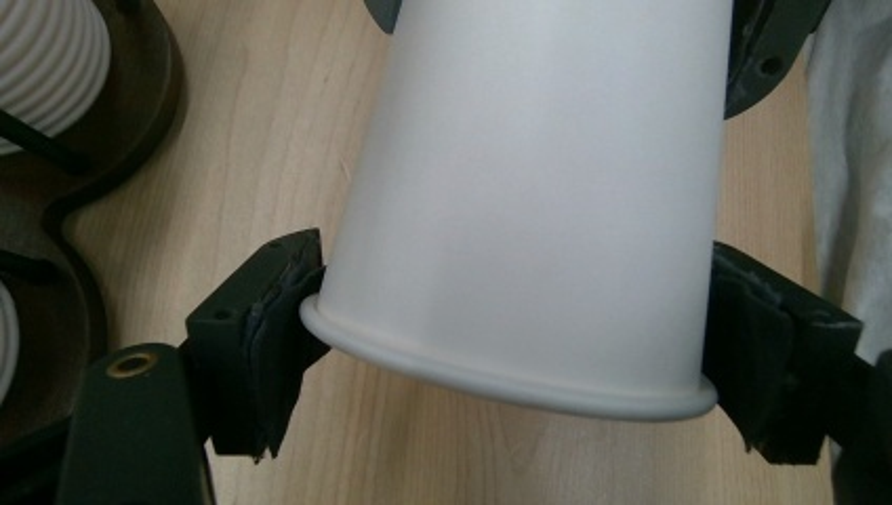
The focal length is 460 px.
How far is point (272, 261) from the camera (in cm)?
8.4
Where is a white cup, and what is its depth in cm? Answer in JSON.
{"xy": [516, 287], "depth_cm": 6.2}
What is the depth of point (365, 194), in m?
0.07
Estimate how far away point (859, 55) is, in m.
0.23
